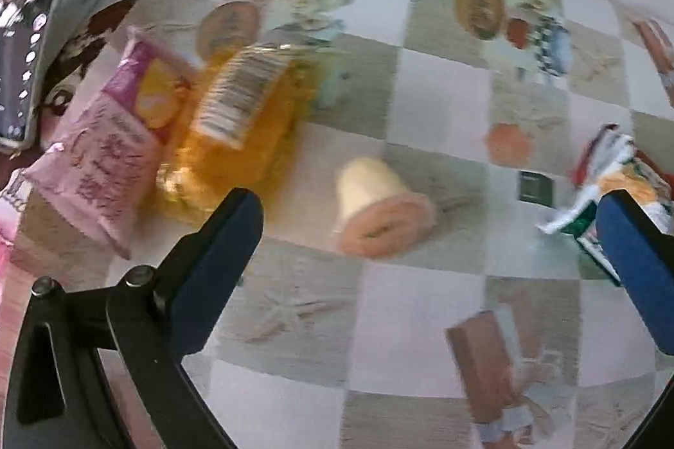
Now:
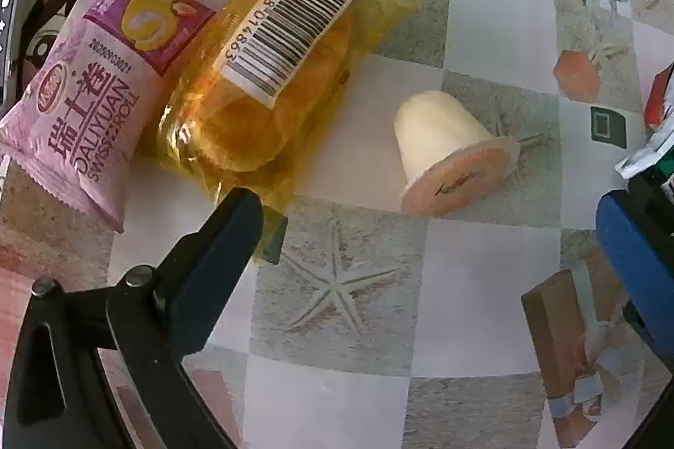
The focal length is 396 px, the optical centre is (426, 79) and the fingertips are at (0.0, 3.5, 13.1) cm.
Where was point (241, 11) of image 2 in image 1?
[212, 78]
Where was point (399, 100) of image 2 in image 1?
[342, 164]
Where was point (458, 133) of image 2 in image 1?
[382, 189]
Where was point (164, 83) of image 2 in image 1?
[162, 142]
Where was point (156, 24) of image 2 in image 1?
[163, 106]
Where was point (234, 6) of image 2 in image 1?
[210, 76]
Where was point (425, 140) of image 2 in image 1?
[353, 194]
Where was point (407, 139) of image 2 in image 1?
[344, 195]
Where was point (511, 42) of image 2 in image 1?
[445, 116]
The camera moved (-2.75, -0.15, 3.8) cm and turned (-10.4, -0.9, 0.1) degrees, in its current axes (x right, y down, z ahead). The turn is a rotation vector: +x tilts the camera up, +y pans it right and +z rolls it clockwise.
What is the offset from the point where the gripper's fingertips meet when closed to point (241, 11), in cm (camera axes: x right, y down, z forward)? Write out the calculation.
In image 1: (212, 78)
Lens distortion: too large to triangulate
Depth ≈ 11.4 cm
Right of the camera ≈ -5.8 cm
Down from the camera ≈ -2.1 cm
Offset = (right, down, depth) − fingertips = (-5.8, -2.1, 11.4) − (0.0, 3.5, 13.1) = (-5.8, -5.6, -1.7) cm
Is that point where the fingertips would close? no
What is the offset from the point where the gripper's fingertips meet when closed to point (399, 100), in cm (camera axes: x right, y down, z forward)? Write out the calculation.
In image 1: (342, 164)
Lens distortion: small
Without the rotation = (342, 164) rotated by (10.4, 0.9, -0.1) degrees = (350, 91)
Shift in x = 350 − 399 = -49 px
Pixels from centre = 350 − 426 = -76 px
Depth = (focal length × move right − pixels from centre × move ahead) / shift = (396 × (-2.75) − (-76) × 3.8) / (-49) = (-1089 − (-288.8)) / (-49) = -800.2 / (-49) = 16.3 cm
Right of the camera = (x − centre x) × depth / focal length = (399 − 426) × 16.3 / 396 = -1.1 cm
Down from the camera = (y − centre y) × depth / focal length = (100 − 79) × 16.3 / 396 = 0.9 cm
Offset = (right, down, depth) − fingertips = (-1.1, 0.9, 16.3) − (0.0, 3.5, 13.1) = (-1.1, -2.6, 3.2) cm
Is that point where the fingertips would close? no
